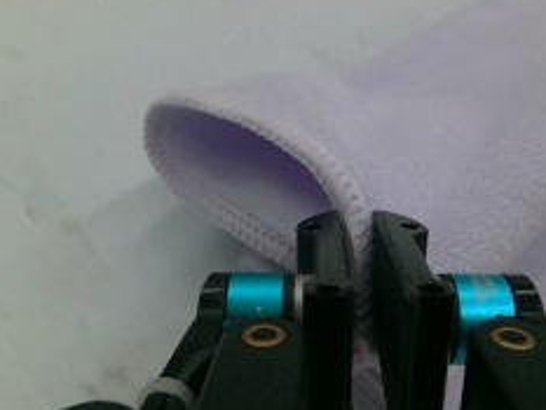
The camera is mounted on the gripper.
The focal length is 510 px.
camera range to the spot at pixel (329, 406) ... 82 mm
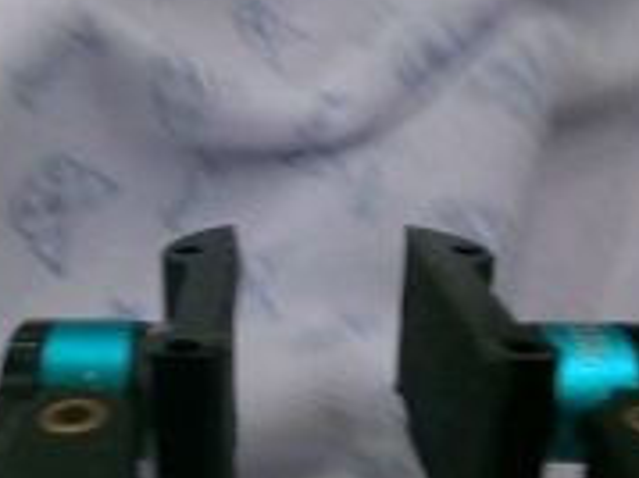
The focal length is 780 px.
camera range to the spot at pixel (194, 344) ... 76 mm
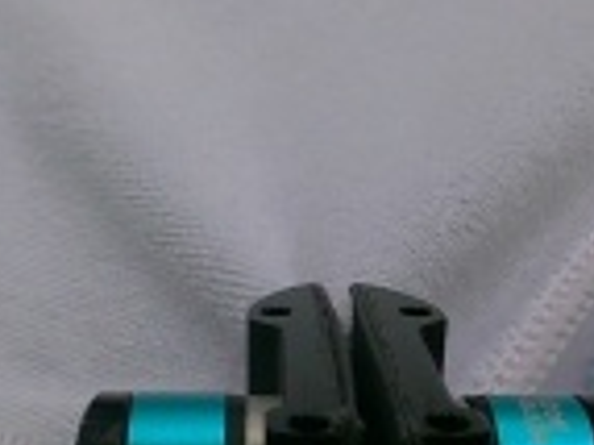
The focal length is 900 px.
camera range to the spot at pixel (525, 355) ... 128 mm
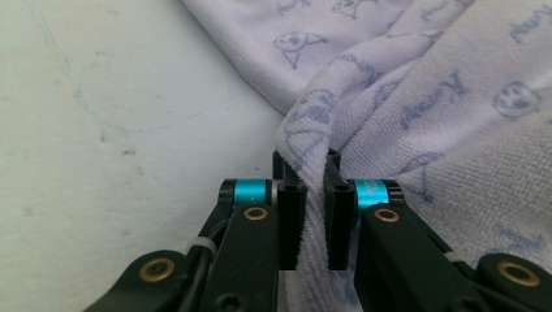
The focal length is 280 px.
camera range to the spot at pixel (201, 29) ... 168 mm
